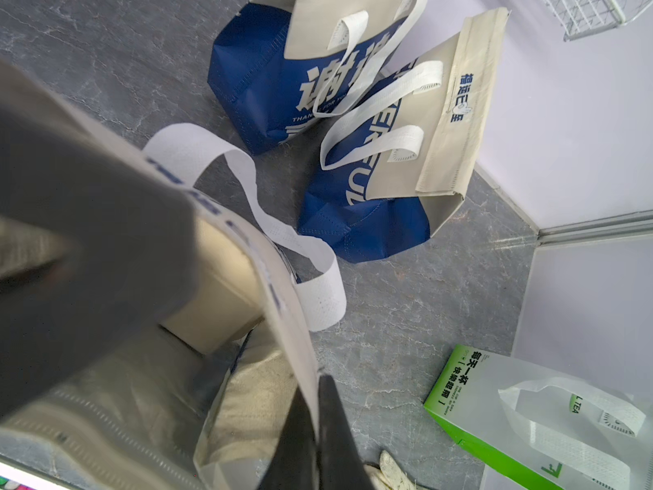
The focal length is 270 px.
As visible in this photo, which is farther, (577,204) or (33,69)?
(577,204)

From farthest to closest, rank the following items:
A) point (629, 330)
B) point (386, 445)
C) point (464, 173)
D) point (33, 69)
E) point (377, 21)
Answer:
1. point (629, 330)
2. point (386, 445)
3. point (33, 69)
4. point (377, 21)
5. point (464, 173)

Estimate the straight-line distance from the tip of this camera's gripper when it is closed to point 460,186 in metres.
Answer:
0.17

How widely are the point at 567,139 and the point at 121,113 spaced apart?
71.5cm

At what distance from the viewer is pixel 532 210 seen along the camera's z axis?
2.175 feet

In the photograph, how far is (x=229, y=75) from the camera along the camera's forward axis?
1.033 feet

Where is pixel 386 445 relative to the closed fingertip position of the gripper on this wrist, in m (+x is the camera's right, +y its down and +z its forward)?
(0.096, 0.239, 0.339)

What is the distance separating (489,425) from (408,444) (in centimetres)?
13.4

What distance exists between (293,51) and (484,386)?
47.4cm

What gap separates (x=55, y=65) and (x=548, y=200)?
877mm

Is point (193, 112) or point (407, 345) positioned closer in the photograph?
point (193, 112)

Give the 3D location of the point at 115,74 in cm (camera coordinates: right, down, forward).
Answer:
(-27.3, -20.5, 33.4)

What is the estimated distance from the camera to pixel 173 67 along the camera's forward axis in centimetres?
36.6

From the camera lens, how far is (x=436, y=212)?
25.7 cm

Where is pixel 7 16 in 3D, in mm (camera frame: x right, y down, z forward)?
(-372, -248, 293)

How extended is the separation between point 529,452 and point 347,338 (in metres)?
0.24

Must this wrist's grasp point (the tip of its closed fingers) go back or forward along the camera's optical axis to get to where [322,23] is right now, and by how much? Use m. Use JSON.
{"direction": "forward", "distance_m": 0.114}

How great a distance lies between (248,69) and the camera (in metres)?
0.31

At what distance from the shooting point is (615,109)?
443 millimetres

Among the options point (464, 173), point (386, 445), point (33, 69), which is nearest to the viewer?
point (464, 173)

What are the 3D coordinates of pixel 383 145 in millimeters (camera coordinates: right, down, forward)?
(51, -85, 251)

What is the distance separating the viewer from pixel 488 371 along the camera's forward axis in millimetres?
436

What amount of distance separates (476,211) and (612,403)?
0.37 m

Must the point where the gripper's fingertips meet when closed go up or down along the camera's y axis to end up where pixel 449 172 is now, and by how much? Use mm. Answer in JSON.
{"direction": "up", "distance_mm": 100}

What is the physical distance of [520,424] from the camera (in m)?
0.34

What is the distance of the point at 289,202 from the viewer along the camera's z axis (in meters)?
0.42

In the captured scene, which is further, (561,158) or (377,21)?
(561,158)
